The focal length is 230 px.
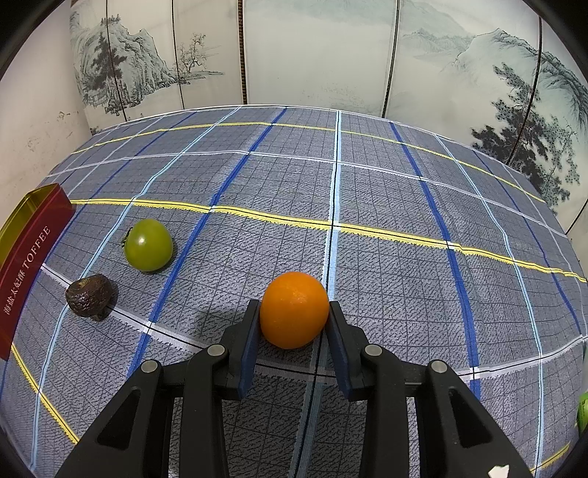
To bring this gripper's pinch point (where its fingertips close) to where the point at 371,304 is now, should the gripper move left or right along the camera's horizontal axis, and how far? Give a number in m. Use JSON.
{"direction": "right", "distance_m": 0.048}

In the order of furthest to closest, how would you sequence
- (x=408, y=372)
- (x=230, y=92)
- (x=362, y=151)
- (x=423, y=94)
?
(x=230, y=92) → (x=423, y=94) → (x=362, y=151) → (x=408, y=372)

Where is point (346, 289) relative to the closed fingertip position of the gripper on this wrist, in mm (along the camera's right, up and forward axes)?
(34, 11, 9)

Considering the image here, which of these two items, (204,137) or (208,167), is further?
(204,137)

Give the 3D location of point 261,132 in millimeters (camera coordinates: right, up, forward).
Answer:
(-44, 172, 297)

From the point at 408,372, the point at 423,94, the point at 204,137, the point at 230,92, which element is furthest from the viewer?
the point at 230,92

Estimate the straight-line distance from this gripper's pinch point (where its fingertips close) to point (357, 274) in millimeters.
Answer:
50

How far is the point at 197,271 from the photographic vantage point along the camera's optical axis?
143mm

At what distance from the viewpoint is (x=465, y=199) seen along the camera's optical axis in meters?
0.211

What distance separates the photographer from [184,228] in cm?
17.0

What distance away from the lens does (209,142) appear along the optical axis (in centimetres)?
28.1

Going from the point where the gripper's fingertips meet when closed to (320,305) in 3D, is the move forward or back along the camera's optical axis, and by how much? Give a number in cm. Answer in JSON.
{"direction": "back", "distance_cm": 2.8}

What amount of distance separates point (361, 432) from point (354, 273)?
0.328 feet

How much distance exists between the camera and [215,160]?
0.241m

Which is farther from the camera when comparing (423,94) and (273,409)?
(423,94)

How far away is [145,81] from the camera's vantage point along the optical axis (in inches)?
30.42

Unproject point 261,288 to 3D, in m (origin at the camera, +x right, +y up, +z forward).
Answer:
(-0.019, -0.024, 0.138)

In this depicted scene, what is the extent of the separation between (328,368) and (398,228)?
125 mm

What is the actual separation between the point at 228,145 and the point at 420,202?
0.244m

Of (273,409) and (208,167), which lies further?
(208,167)

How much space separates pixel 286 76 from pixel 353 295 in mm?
768

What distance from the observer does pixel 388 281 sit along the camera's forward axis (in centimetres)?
14.1

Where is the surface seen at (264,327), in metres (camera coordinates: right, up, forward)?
(-0.013, -0.037, 0.104)

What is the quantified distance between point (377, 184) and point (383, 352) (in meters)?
0.184

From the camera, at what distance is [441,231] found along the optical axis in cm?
17.2

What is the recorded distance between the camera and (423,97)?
1.690ft

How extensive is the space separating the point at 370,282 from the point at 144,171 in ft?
0.963
